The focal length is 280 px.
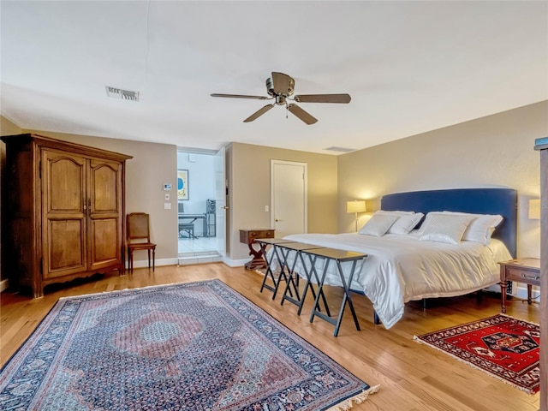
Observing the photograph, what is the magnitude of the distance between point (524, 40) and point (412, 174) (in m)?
2.78

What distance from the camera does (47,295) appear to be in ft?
11.6

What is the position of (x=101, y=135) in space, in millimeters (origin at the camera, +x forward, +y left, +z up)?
(4754, 2914, 1179)

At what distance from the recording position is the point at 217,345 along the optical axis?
7.29ft

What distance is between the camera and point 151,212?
5289 millimetres

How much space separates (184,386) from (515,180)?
4180 mm

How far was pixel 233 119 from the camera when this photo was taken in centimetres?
385

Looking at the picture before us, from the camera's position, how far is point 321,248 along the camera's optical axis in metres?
3.02

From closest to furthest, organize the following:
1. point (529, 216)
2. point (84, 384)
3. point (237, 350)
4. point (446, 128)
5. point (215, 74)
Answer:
point (84, 384), point (237, 350), point (215, 74), point (529, 216), point (446, 128)

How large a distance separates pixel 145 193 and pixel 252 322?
3.61m

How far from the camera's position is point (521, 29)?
1945mm

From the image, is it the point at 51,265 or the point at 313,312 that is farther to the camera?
the point at 51,265

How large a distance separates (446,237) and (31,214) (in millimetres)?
5059

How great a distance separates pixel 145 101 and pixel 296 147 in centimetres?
313

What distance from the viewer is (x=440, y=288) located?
2.72 metres

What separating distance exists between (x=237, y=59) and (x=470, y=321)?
3.24m

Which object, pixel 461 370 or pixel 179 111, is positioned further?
pixel 179 111

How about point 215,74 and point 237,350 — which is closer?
point 237,350

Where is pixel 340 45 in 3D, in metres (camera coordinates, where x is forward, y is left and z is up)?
(2.12, -0.50, 1.20)

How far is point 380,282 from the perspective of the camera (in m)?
2.53

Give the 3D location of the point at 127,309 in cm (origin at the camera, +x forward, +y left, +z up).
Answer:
(301, 157, -111)

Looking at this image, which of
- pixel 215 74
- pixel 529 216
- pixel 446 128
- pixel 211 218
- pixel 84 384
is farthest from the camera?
pixel 211 218

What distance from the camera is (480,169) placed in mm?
3816
